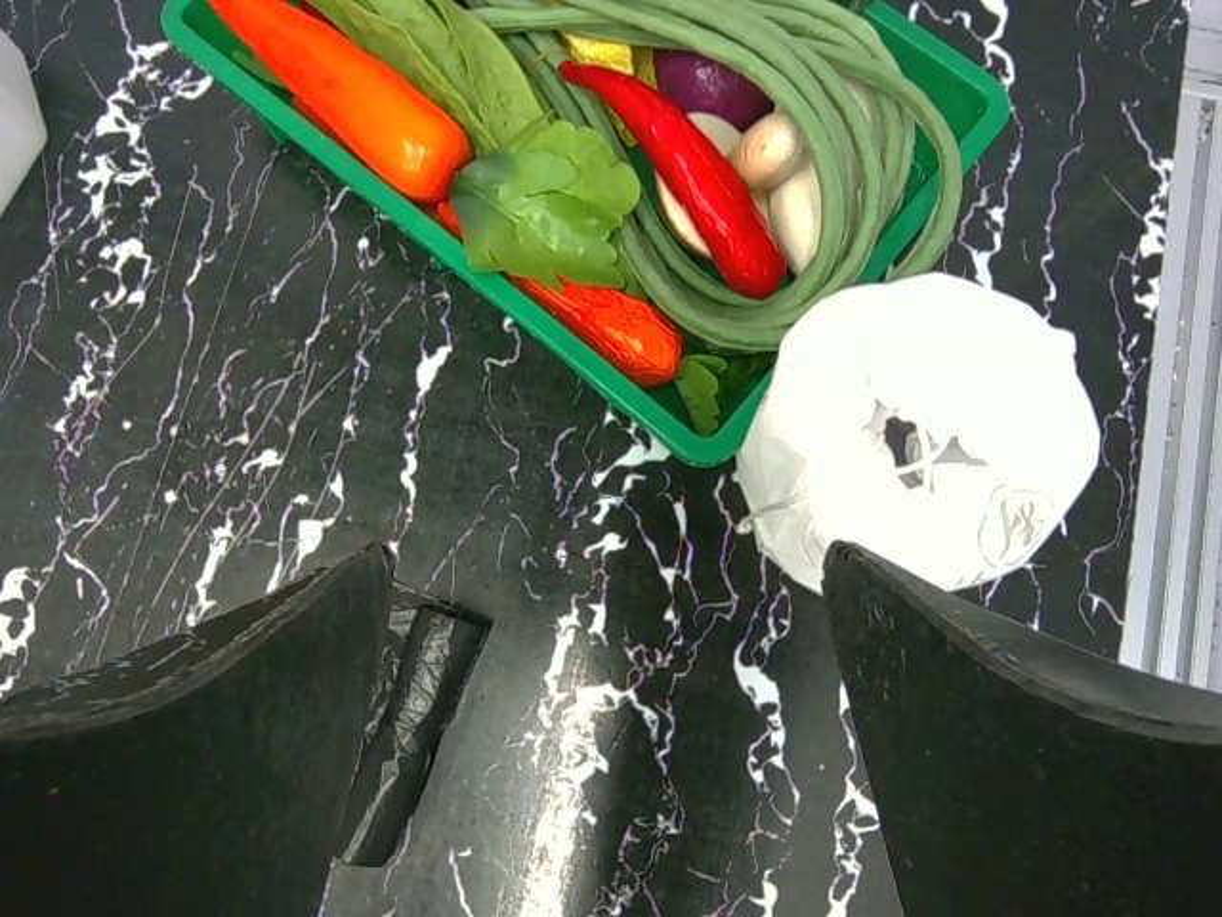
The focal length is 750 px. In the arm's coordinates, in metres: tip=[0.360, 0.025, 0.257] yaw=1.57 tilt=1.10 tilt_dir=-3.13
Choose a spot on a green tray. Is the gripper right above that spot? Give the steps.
Green tray: at (969, 96)
Where the gripper would land: (623, 612)
Gap right in the picture ≈ 0.174 m
Gap up in the picture ≈ 0.249 m
Picture right, in the arm's axes = (cos(yaw), sin(yaw)) = (cos(1.57), sin(1.57)) = (0.001, 1.000)
Picture up, in the arm's axes = (-sin(yaw), cos(yaw)) = (-1.000, 0.001)
Move = gap right * picture right + gap up * picture up = 0.174 * (0.001, 1.000) + 0.249 * (-1.000, 0.001) = (-0.249, 0.174) m
New position = tip + move = (0.360, 0.025) + (-0.249, 0.174) = (0.111, 0.199) m
Length of the move = sqrt((-0.249)^2 + 0.174^2) = 0.304 m
Lined up (within 0.02 m)? 0.304 >= 0.02, so no
